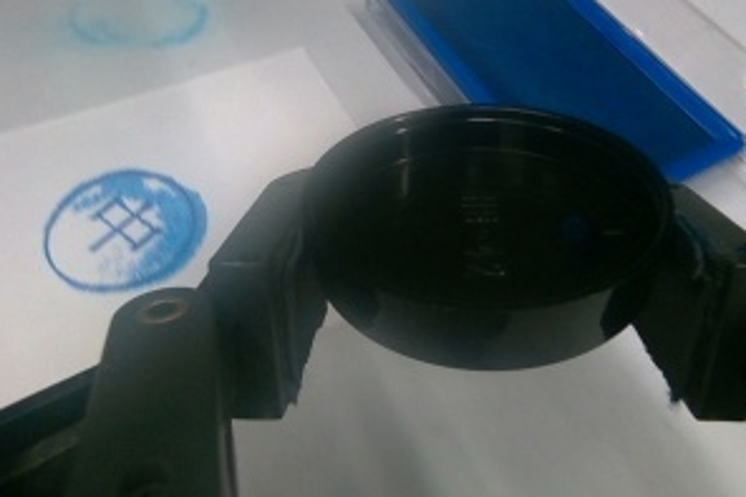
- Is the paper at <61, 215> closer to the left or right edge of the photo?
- left
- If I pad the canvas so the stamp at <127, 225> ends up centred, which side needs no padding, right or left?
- right
